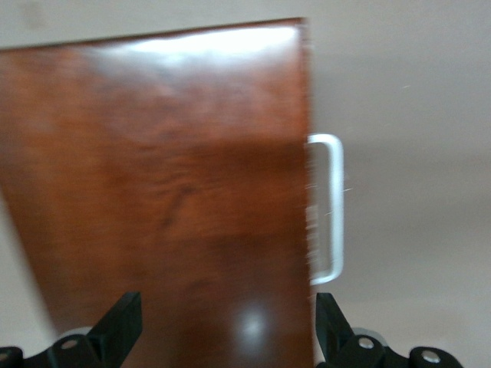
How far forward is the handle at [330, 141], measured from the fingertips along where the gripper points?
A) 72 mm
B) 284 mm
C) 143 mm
B) 284 mm
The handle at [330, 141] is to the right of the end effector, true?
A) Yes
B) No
A) Yes
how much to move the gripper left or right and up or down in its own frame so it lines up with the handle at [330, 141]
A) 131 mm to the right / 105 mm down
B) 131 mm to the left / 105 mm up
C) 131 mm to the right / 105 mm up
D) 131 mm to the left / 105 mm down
C) 131 mm to the right / 105 mm up
